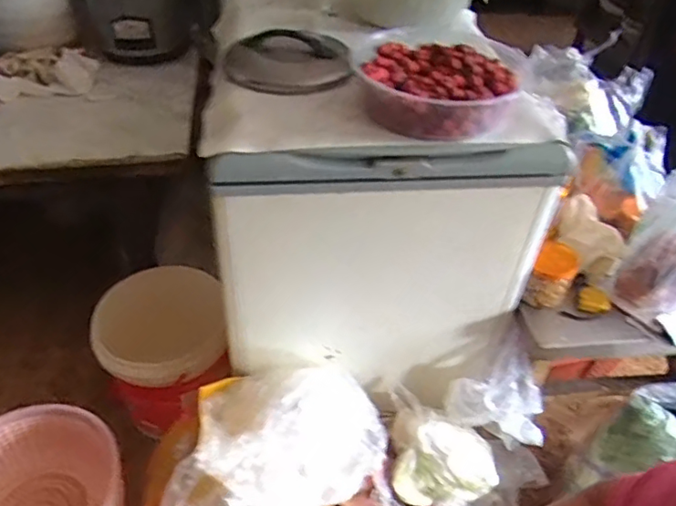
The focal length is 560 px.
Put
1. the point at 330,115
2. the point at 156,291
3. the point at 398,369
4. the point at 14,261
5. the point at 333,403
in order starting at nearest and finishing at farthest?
the point at 330,115 → the point at 333,403 → the point at 398,369 → the point at 156,291 → the point at 14,261

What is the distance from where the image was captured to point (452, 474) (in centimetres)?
120.1

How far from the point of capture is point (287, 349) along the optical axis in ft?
3.753

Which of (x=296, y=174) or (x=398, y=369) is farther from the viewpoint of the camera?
(x=398, y=369)

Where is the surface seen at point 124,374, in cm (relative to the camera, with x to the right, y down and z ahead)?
(-49.5, 28.1, 130.9)

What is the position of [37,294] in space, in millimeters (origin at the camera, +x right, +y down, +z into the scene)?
(-1007, 141, 1891)

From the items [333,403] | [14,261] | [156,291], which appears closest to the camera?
[333,403]

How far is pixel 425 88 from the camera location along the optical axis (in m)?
0.866

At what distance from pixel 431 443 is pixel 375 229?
506 millimetres

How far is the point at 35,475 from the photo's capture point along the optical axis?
115.2 centimetres

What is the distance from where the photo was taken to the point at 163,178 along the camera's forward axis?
1392mm

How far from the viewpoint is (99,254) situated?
1957 millimetres

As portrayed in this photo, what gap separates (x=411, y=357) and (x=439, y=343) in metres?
0.070

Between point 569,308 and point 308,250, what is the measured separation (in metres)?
0.610

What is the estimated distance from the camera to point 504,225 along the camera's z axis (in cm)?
105.7

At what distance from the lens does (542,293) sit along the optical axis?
1.207 m

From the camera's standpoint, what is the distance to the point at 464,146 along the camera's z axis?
917mm

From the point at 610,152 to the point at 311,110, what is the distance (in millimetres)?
987

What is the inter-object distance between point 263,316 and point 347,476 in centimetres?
32.9

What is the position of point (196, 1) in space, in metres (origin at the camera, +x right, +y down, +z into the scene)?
(-0.427, -0.760, 1.688)

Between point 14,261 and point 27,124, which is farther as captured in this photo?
point 14,261

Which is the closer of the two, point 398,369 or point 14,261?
point 398,369

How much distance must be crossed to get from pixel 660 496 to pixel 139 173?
1.294 m
